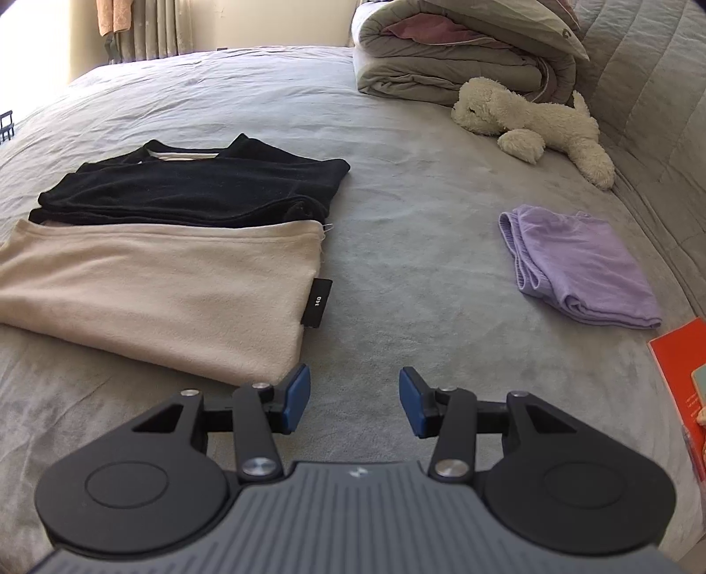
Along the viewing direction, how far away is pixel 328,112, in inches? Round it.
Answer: 20 inches
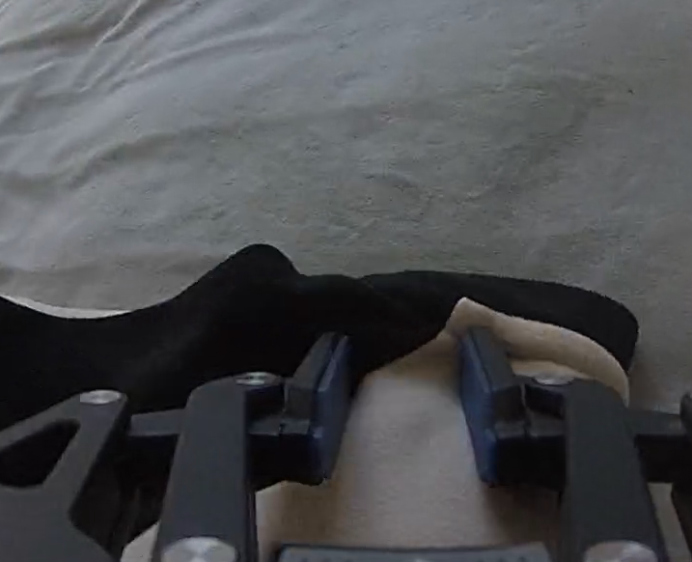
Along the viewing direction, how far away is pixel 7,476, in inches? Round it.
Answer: 3 inches
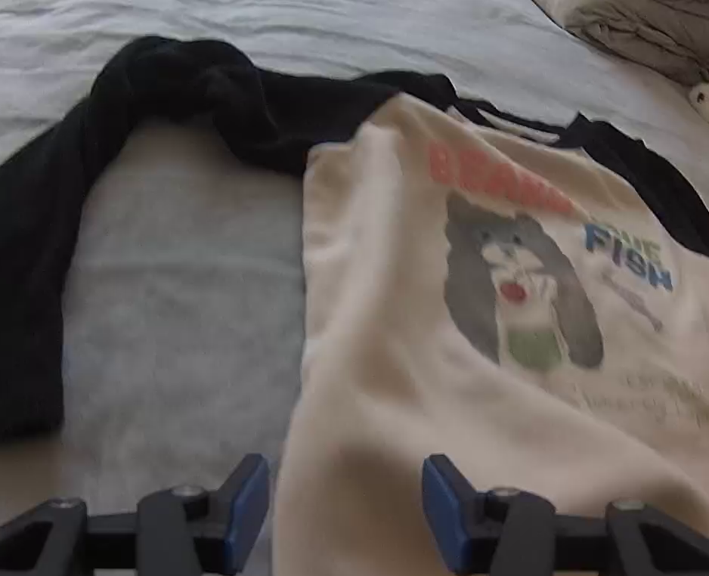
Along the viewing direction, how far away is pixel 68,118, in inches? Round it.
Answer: 10 inches
